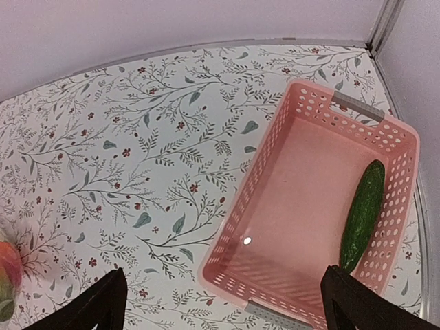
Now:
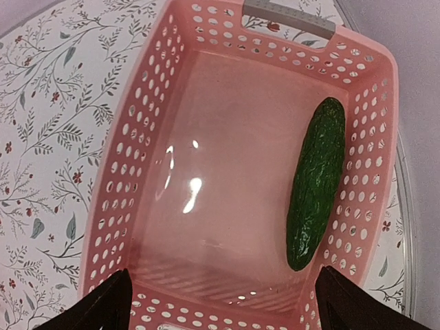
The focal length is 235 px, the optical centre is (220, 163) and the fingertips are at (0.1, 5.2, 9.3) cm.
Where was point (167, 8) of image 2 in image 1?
[289, 89]
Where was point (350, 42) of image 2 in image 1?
[392, 124]
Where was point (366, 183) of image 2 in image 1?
[394, 215]
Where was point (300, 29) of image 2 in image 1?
[362, 114]
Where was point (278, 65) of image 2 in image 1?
[345, 135]
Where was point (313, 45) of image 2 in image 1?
[368, 123]
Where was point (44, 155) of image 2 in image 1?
[164, 166]
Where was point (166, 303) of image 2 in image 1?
[249, 288]
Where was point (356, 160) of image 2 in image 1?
[390, 201]
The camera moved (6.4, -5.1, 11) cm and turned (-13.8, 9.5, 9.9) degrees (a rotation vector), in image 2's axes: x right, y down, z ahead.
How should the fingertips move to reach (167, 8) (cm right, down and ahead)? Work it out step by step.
Same point in image 1: (289, 89)
Lens distortion: too large to triangulate
Depth ≈ 16.2 cm
Right of the camera ≈ -4.4 cm
Down from the camera ≈ -12.9 cm
Offset = (right, down, depth) - fingertips = (-4.4, -12.9, 16.2) - (0.1, 5.2, 9.3) = (-4.5, -18.1, 6.9) cm
Would closing now pinch that exact spot? no
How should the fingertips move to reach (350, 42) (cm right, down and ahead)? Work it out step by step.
Same point in image 1: (392, 124)
Lens distortion: too large to triangulate
Depth ≈ 16.1 cm
Right of the camera ≈ 11.1 cm
Down from the camera ≈ -10.4 cm
Offset = (right, down, depth) - fingertips = (11.1, -10.4, 16.1) - (0.1, 5.2, 9.3) = (11.0, -15.6, 6.8) cm
Would closing now pinch that exact spot? no
